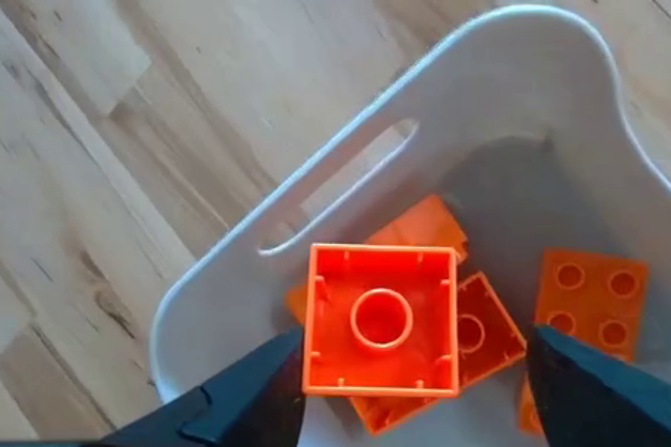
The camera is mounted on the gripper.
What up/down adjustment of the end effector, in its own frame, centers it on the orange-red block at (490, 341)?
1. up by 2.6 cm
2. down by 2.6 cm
2. down by 2.6 cm
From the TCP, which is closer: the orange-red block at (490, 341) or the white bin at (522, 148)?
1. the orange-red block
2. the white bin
1. the orange-red block
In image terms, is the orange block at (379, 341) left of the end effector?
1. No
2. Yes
2. Yes
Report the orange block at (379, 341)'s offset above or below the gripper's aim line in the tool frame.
up by 0.4 cm
